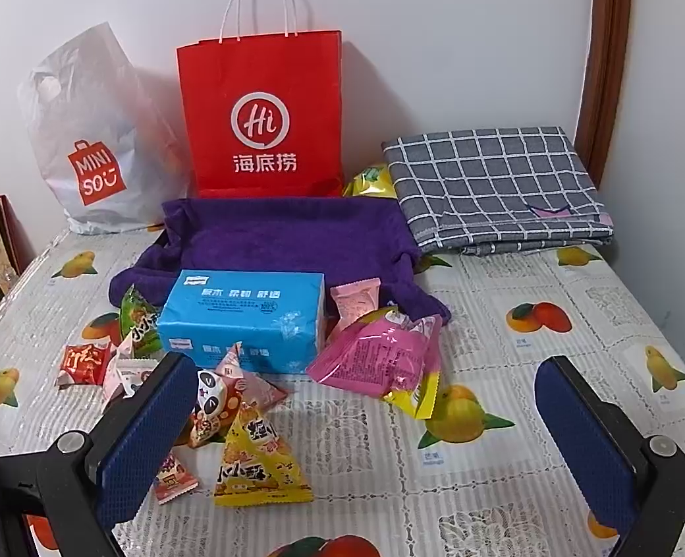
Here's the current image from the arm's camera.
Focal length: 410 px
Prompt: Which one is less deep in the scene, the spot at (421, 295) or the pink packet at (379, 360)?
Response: pink packet at (379, 360)

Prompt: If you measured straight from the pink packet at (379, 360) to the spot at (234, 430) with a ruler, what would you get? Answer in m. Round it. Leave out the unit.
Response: 0.13

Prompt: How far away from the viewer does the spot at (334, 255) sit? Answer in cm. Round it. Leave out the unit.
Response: 53

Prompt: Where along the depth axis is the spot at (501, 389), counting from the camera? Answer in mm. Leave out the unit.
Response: 355

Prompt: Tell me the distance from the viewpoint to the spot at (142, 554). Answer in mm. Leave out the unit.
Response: 227

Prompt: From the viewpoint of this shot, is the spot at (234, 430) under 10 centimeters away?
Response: no

